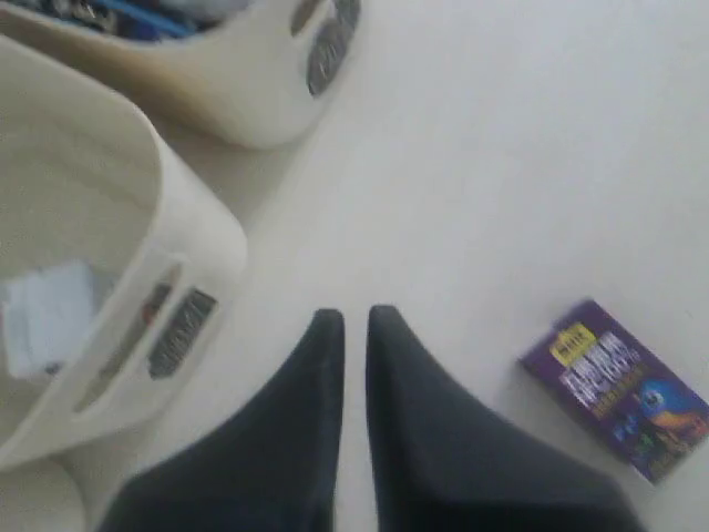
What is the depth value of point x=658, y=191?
32.6 cm
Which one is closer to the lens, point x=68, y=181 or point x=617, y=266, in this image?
Point x=617, y=266
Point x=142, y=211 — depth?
36.2 cm
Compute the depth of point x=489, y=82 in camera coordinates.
35.8 cm
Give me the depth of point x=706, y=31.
34.9 cm
